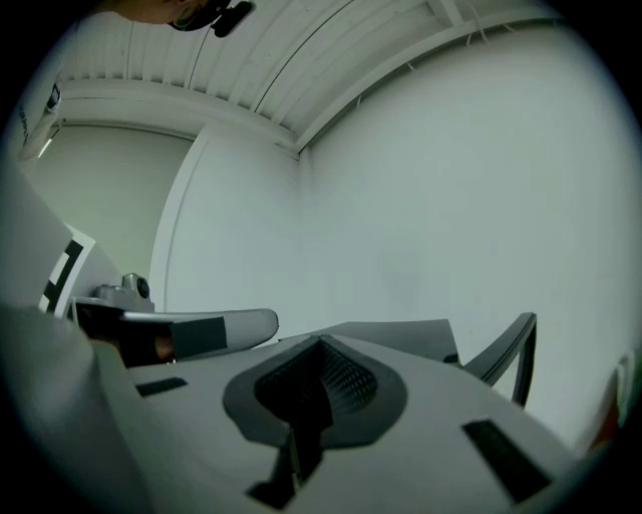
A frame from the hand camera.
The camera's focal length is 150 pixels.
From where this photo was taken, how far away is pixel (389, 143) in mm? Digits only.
798

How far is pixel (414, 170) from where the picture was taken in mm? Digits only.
678

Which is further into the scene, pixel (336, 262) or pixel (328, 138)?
pixel (328, 138)

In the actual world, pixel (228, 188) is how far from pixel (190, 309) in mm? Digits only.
829

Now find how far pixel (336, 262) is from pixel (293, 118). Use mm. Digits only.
1555

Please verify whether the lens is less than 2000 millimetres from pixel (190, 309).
yes

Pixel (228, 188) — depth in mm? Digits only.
926

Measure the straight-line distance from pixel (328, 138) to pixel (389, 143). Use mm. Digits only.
742

